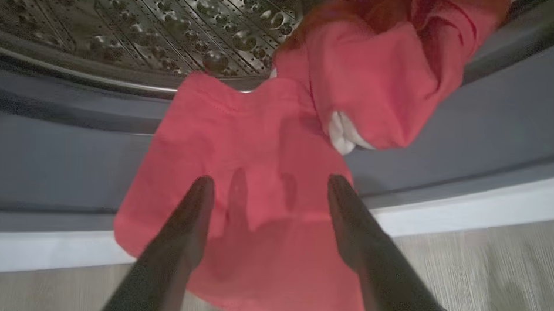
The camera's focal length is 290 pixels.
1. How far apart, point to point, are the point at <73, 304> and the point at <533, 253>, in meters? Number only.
0.835
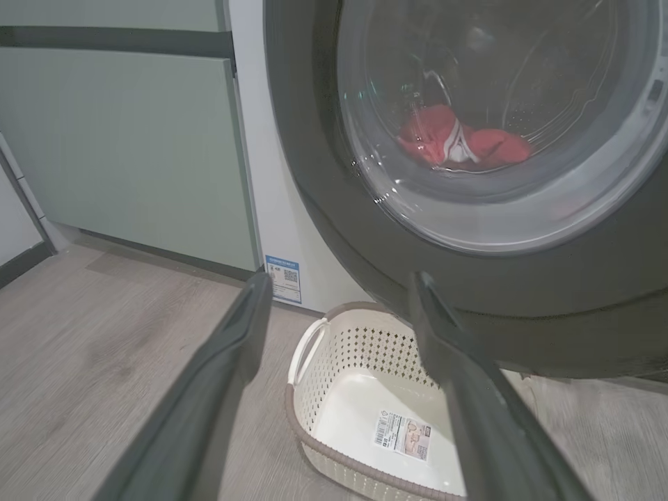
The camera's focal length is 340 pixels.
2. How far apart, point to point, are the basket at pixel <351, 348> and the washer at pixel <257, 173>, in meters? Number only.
0.337
